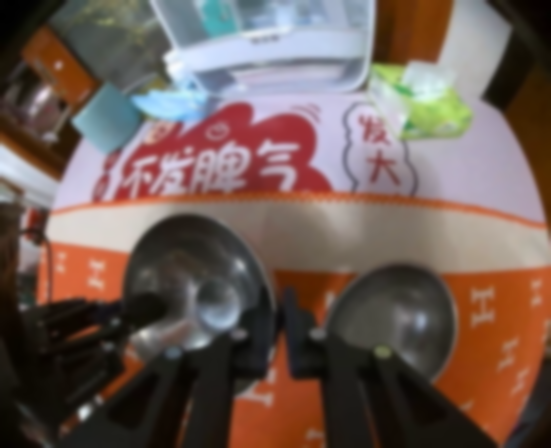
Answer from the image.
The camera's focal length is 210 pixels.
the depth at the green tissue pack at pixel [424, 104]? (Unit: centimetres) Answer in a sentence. The range from the camera to the green tissue pack at pixel [424, 104] is 16.0 cm.
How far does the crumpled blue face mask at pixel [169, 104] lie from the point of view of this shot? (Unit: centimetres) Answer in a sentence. Measured from the camera, the crumpled blue face mask at pixel [169, 104] is 24.6 cm away.
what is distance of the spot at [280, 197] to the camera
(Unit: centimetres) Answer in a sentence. The image puts the spot at [280, 197] at a depth of 21.3 cm.
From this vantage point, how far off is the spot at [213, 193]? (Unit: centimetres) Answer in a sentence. The spot at [213, 193] is at a depth of 22.7 cm.
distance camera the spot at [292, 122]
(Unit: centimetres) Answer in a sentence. The distance between the camera and the spot at [292, 122] comes out to 24.0 cm.
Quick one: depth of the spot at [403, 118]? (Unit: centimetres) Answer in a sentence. The depth of the spot at [403, 118] is 18.1 cm.
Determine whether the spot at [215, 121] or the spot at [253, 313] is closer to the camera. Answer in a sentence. Looking at the spot at [215, 121] and the spot at [253, 313], what sits nearer the lens is the spot at [253, 313].
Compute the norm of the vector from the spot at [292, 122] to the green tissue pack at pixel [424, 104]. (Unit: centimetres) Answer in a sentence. The Euclidean distance from the spot at [292, 122] to the green tissue pack at pixel [424, 104] measures 16.9 cm.
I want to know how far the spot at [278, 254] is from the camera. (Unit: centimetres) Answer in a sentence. The spot at [278, 254] has a depth from the camera of 19.8 cm.
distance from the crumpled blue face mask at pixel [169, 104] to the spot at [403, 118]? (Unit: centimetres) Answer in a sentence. The estimated distance from the spot at [403, 118] to the crumpled blue face mask at pixel [169, 104] is 32.5 cm.
